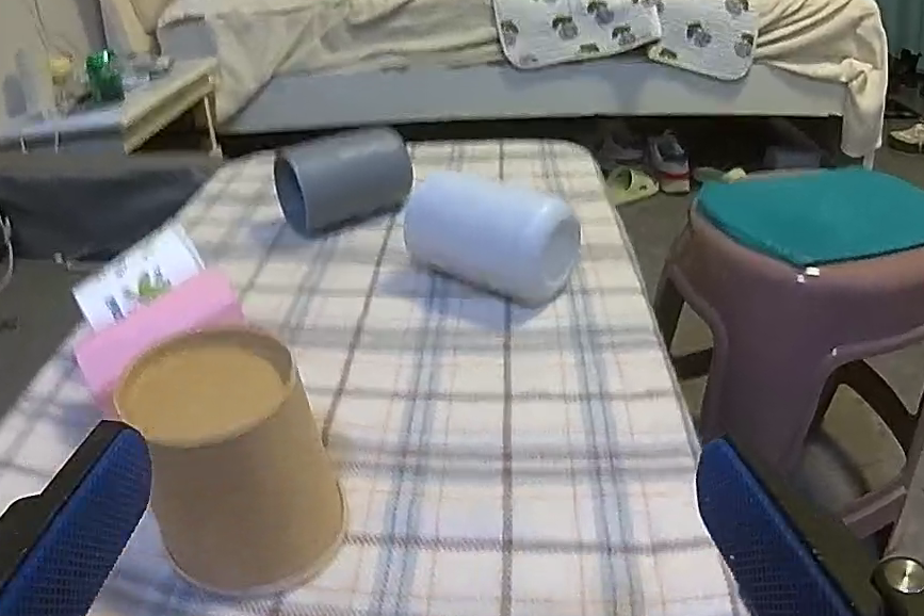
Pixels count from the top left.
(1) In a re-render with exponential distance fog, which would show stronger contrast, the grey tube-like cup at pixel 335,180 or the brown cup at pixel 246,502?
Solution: the brown cup
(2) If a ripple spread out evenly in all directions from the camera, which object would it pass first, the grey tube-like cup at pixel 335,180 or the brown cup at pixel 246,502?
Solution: the brown cup
